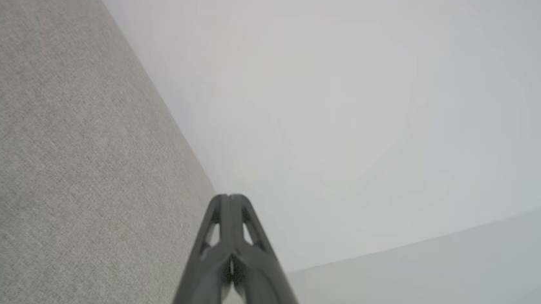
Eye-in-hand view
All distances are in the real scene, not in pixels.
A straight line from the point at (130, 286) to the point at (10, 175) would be 11.2cm long.
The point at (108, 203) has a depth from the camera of 22.3cm.
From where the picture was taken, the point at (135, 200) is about 25.8cm away.
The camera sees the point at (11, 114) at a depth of 17.0cm.
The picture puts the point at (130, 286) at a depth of 21.7cm.
